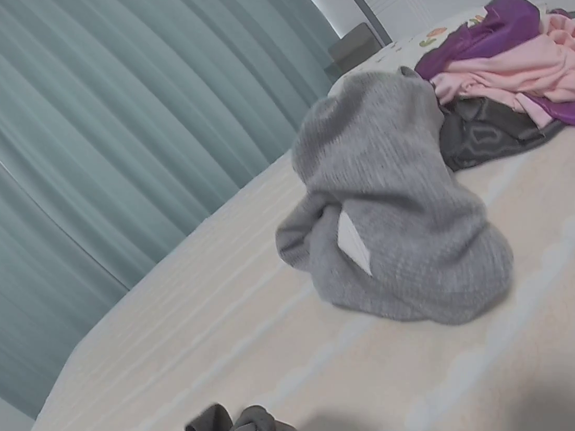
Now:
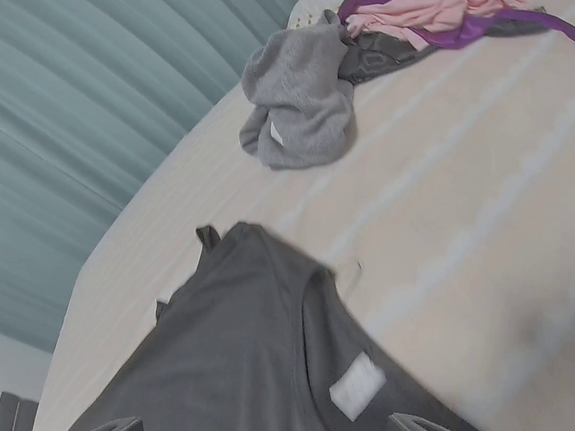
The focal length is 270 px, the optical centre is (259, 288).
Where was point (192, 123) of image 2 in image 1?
[216, 206]
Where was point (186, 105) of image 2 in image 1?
[213, 189]
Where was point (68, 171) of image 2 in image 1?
[80, 238]
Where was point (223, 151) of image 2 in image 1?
[249, 249]
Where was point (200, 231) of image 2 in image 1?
[193, 426]
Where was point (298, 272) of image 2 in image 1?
out of view
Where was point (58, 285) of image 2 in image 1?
[53, 353]
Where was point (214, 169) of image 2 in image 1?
[234, 274]
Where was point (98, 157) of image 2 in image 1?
[114, 229]
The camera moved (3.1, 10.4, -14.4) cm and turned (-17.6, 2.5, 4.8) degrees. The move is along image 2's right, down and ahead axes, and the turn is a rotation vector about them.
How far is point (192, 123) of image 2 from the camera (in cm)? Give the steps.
Match in image 1: (216, 206)
Lens distortion: too large to triangulate
Estimated depth ≈ 125.5 cm
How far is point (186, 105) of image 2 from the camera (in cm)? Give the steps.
Match in image 1: (213, 189)
Lens distortion: too large to triangulate
Estimated depth ≈ 119.0 cm
